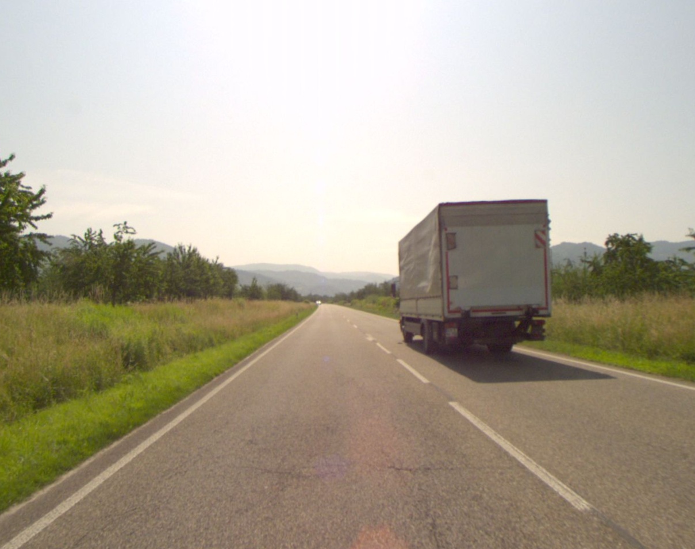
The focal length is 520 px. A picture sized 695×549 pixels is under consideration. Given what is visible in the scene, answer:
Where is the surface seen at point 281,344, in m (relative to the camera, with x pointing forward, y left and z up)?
(21.62, 2.80, -2.94)

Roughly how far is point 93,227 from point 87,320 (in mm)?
43070

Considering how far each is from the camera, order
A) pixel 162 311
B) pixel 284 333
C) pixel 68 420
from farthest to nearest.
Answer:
pixel 284 333 > pixel 162 311 > pixel 68 420

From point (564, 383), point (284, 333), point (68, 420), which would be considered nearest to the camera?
point (68, 420)

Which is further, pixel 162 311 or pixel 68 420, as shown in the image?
pixel 162 311

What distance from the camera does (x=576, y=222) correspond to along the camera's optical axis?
1085 cm

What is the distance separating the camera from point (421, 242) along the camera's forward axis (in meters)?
15.0

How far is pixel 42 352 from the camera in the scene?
10.2 meters

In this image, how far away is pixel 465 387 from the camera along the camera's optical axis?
9.77 m

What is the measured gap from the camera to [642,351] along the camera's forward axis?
1408 cm

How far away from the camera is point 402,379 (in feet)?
36.6

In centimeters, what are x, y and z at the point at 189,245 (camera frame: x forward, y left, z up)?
(5188, 1586, 281)

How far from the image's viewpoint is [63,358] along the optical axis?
9416 mm

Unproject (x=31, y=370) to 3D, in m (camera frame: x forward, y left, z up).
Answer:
(8.29, 5.19, -1.58)

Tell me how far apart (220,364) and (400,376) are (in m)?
5.17

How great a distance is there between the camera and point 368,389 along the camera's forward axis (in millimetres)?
10033

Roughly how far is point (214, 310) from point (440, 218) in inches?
807

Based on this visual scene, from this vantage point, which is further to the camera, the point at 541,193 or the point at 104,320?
the point at 104,320

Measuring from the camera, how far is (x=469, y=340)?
431 inches

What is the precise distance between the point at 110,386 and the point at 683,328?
1375cm

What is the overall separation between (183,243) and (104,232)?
917cm

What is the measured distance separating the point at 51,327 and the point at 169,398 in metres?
4.44

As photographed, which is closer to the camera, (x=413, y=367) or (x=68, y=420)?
(x=68, y=420)
